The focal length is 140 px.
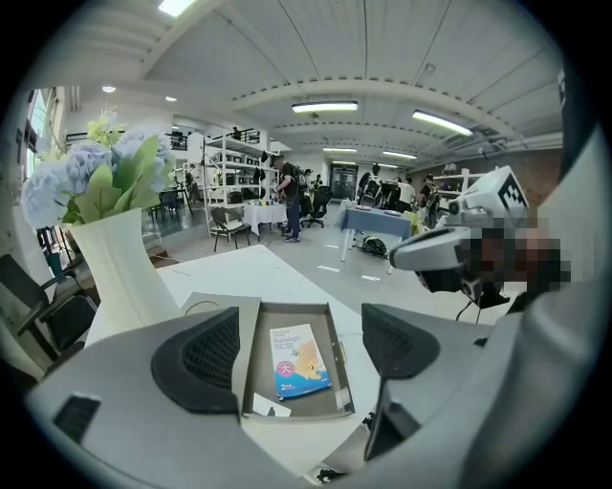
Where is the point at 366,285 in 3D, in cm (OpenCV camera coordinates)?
(75.9, 54.8, 163.0)

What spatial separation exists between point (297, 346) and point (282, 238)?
2711mm

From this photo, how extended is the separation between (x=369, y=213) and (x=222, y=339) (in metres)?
1.927

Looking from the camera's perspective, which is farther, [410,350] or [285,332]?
[285,332]

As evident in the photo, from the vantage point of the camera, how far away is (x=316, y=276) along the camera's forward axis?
1.767m

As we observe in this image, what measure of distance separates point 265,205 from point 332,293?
190.0cm

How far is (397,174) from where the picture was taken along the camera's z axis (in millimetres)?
4660

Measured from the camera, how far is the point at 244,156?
269.1 centimetres

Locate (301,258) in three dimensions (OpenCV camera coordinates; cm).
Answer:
(-4.2, 27.8, 218.9)

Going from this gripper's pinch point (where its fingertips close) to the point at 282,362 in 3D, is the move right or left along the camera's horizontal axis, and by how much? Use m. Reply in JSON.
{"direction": "left", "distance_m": 0.046}

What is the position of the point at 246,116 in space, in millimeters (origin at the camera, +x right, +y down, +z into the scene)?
(-1366, -2908, 2626)

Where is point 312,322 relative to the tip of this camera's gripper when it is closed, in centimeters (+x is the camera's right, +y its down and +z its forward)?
(1.1, 14.2, 20.3)

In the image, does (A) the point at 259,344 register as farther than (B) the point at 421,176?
No

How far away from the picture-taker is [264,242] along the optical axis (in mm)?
2658

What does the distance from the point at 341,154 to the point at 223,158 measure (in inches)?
166.19

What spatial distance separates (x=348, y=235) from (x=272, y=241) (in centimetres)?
146.0

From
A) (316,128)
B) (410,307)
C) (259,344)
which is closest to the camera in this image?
(259,344)

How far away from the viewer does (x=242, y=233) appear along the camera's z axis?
296.4 cm

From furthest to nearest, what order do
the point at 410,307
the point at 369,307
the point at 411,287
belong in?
the point at 411,287 > the point at 410,307 > the point at 369,307

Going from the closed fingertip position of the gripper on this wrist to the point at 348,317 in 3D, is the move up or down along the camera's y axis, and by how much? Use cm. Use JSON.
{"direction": "down", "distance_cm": 14.6}

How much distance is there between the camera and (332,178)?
16.246 feet

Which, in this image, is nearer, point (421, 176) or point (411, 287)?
point (411, 287)

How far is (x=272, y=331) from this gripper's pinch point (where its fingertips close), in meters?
0.221

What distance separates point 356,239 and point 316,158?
11.144ft

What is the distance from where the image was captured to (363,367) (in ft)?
0.698

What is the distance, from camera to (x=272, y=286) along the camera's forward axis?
443 millimetres

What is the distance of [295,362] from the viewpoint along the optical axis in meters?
0.209
